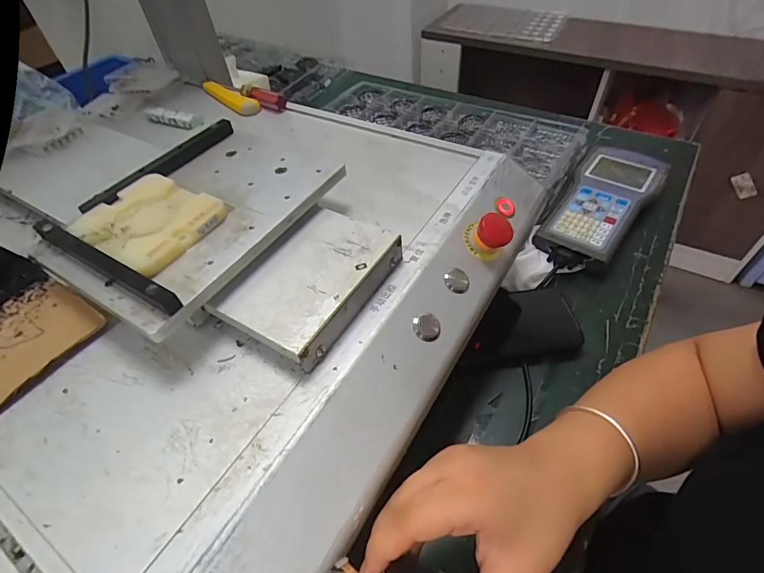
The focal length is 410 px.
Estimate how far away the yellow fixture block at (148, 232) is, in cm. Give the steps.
Endpoints: (67, 230), (228, 210)
Physical size ≈ 11.7 cm
Size in pixels = √((228 − 67)² + (230 − 210)²) = 162 px
Depth = focal length × physical size ÷ size in pixels = 410 × 11.7 ÷ 162 = 29.6 cm
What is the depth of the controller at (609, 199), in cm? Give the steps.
Endpoints: (640, 153), (558, 264)
Physical size ≈ 17.9 cm
Size in pixels = √((640 − 558)² + (264 − 153)²) = 138 px
Depth = focal length × physical size ÷ size in pixels = 410 × 17.9 ÷ 138 = 53.2 cm
